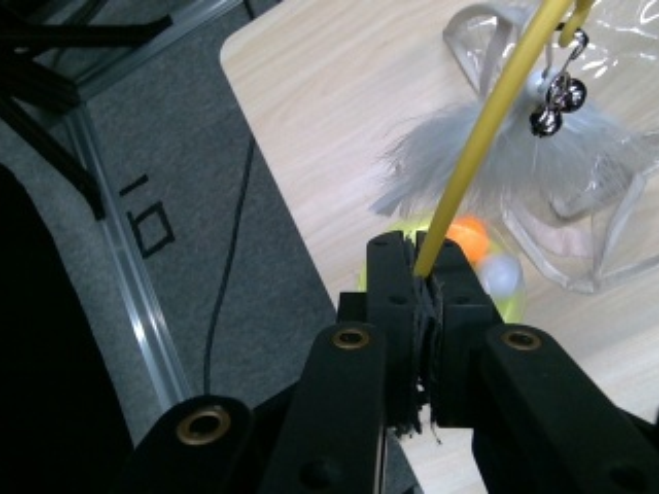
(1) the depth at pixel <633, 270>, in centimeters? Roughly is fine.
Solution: 34 cm
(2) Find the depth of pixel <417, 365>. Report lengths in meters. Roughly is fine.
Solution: 0.09 m
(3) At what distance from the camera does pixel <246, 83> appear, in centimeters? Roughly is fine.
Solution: 47 cm
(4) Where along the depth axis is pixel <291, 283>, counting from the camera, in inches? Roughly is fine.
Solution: 43 in
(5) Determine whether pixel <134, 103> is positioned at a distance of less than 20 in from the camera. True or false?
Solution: false
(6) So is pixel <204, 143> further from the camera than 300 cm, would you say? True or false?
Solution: false
